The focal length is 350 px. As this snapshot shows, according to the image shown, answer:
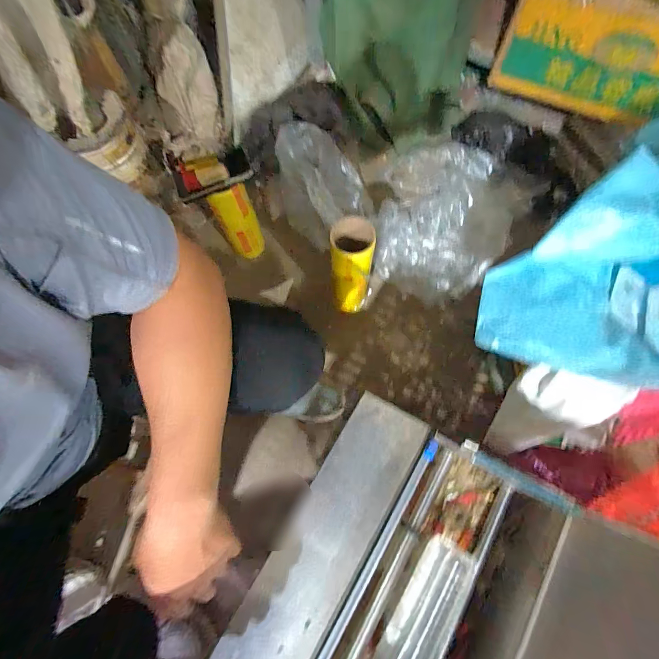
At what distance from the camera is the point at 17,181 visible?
201 mm

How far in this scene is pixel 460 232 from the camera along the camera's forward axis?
2.941ft

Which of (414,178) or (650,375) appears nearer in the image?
(650,375)

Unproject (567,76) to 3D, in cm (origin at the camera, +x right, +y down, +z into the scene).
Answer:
(51.7, -55.0, 75.3)

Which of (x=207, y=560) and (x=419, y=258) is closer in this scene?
(x=207, y=560)

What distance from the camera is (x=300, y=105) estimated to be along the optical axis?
1.02 m

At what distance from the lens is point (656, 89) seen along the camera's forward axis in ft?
2.36

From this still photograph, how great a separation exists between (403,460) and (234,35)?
1.26 metres

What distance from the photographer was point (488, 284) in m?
0.50

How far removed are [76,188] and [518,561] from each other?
636 millimetres

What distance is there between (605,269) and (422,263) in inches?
18.40

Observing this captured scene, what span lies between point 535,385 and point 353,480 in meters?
0.31

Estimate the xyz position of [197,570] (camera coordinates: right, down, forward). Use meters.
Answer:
(-0.130, 0.236, 0.340)

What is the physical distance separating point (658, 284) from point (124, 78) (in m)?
1.28

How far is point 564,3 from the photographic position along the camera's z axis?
65.8cm

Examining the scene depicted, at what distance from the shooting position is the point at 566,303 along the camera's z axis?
47.4 cm

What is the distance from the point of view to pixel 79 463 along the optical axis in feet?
1.41

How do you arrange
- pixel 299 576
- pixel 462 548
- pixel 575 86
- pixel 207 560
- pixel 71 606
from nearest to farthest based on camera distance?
pixel 207 560 → pixel 299 576 → pixel 462 548 → pixel 71 606 → pixel 575 86

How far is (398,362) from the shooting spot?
0.87 meters

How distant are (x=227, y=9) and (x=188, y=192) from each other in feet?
2.28

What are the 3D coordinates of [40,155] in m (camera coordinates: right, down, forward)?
(-0.178, -0.107, 0.213)

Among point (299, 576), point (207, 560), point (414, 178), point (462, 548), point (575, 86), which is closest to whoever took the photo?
point (207, 560)

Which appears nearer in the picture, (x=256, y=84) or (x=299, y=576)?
(x=299, y=576)
